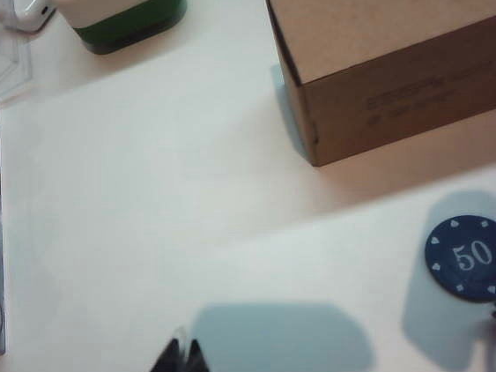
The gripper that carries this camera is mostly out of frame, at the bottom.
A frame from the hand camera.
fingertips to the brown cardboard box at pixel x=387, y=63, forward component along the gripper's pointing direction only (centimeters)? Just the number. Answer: 10.4
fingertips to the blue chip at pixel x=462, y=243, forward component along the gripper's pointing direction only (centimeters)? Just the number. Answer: 8.4
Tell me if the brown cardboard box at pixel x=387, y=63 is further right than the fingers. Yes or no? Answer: Yes.
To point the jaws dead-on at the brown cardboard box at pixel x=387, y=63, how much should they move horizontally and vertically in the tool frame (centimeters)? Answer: 7.5 right / 4.8 up
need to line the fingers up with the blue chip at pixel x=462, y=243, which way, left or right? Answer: right
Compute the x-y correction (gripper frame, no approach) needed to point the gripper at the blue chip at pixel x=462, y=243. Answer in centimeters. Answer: 11.6 right / 2.7 down
